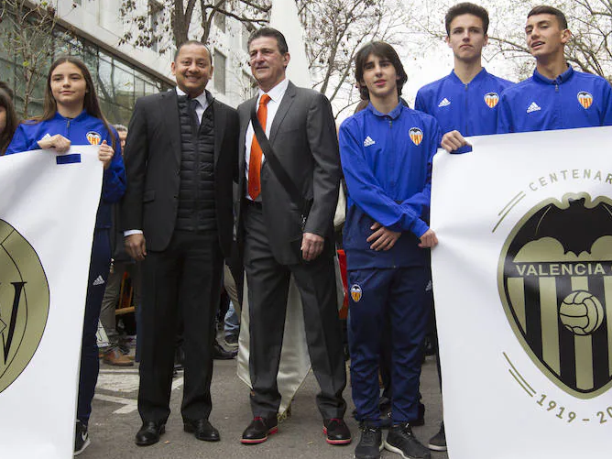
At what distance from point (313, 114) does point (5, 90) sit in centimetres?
216

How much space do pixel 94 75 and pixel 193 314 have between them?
750 inches

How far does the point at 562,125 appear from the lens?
3776 mm

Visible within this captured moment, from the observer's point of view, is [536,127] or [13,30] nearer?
[536,127]

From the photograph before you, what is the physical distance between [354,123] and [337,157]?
10.4 inches

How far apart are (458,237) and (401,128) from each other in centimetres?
70

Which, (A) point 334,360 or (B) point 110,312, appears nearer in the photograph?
(A) point 334,360

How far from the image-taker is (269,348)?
4.08 m

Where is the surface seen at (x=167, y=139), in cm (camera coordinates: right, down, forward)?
(-77, -50, 397)

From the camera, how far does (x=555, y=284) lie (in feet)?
11.2

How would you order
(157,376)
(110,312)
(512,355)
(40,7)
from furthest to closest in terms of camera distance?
1. (40,7)
2. (110,312)
3. (157,376)
4. (512,355)

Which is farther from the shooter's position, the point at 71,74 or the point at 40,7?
the point at 40,7

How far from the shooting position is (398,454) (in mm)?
3616

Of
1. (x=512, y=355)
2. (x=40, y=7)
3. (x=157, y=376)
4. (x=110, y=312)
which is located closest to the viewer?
(x=512, y=355)

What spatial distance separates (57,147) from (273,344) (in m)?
1.58

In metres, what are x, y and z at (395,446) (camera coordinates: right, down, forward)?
(0.45, 1.10, 3.62)

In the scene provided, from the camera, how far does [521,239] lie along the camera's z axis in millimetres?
3440

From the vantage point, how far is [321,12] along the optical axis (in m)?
20.9

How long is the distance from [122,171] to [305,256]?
3.58ft

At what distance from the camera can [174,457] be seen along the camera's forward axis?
3580mm

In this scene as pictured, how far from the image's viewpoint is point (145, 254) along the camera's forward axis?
3.97 meters

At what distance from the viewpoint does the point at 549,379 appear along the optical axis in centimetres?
332

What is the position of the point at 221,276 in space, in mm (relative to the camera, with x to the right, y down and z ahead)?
(-487, 269, 4116)
